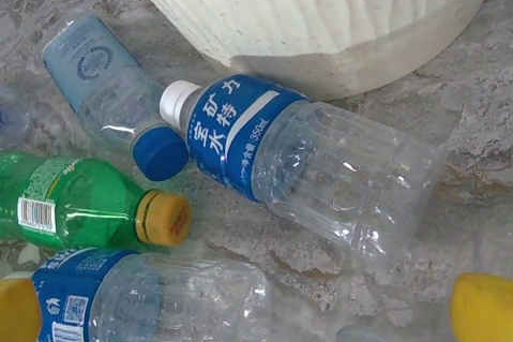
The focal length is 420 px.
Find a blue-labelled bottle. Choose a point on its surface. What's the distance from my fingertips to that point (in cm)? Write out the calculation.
Where the fingertips would meet: pixel (246, 297), depth ≈ 9.3 cm
Blue-labelled bottle: pixel (338, 173), depth ≈ 18.0 cm
Ahead = object depth − fingertip depth = 18.0 − 9.3 = 8.7 cm
Right of the fingertips ≈ 4.1 cm
Down from the fingertips ≈ -2.1 cm
Straight-line distance = √(ahead² + right² + down²) = √(8.7² + 4.1² + (-2.1)²) = 9.8 cm
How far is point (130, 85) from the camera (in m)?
0.264
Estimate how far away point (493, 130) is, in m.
0.222
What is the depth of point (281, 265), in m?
0.234
